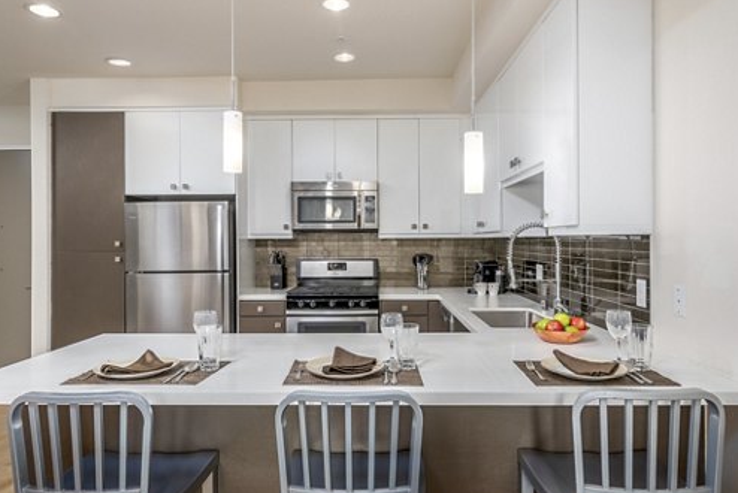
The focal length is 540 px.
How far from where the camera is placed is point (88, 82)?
159 inches

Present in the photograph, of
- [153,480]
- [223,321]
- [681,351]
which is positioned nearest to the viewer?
[153,480]

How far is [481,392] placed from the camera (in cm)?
153

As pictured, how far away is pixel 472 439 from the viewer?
180 centimetres

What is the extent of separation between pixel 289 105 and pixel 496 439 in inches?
123

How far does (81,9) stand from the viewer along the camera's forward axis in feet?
9.31

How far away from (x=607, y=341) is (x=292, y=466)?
1.47 m

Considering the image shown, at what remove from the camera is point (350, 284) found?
176 inches

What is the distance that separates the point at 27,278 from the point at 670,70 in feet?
17.6

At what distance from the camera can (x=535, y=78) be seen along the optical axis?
8.24ft

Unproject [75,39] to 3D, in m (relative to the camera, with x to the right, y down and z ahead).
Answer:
(-1.79, -1.26, 3.26)

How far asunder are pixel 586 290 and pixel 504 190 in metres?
0.82

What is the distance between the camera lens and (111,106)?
13.3 ft

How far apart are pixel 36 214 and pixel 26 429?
2.71 m

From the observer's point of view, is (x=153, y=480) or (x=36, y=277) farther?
(x=36, y=277)

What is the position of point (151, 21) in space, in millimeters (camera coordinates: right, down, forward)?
(-1219, -1261, 2992)

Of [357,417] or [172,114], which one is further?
[172,114]

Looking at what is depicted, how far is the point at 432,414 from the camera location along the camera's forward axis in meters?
1.80

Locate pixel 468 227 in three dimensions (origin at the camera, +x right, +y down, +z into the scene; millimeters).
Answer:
(788, -149, 4260)

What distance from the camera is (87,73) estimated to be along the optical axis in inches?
155

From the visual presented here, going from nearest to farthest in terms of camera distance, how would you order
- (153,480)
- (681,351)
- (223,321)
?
(153,480), (681,351), (223,321)

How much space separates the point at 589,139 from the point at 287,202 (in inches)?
107

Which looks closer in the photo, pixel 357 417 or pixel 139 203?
pixel 357 417
